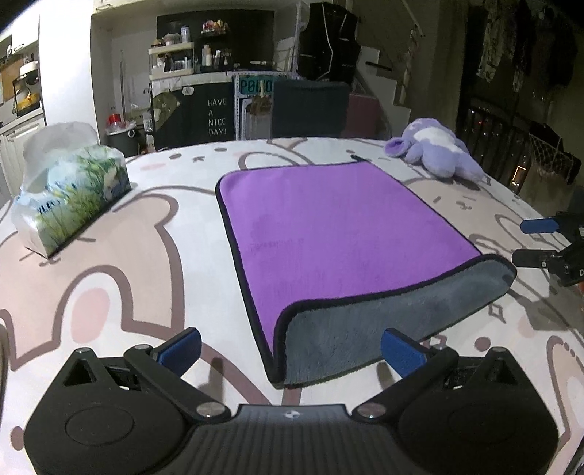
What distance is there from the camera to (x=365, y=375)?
0.589 feet

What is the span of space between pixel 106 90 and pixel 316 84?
1.70 m

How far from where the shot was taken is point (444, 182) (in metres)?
0.48

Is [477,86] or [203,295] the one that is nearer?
[203,295]

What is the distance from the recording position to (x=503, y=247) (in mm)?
326

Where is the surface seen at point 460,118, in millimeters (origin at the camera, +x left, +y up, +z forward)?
(-1947, 1712, 2354)

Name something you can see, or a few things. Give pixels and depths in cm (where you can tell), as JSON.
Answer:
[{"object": "purple plush toy", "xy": [434, 150], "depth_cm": 46.6}, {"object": "tissue pack", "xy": [69, 186], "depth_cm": 24.1}, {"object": "purple towel", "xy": [329, 234], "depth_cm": 29.4}, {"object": "grey strip", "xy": [383, 322]}]

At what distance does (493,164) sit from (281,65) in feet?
7.66

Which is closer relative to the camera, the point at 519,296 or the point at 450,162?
the point at 519,296

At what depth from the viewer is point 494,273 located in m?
0.25

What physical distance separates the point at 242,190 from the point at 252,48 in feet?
7.34

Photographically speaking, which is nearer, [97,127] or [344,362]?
[344,362]

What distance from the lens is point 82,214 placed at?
0.889 ft

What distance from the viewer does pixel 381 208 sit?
1.154 feet

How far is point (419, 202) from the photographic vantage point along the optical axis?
0.38m

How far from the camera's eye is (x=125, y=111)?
5.665 ft

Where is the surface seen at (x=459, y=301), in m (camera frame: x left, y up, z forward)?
(-0.157, -0.032, 0.218)

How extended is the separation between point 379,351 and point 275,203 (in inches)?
8.69
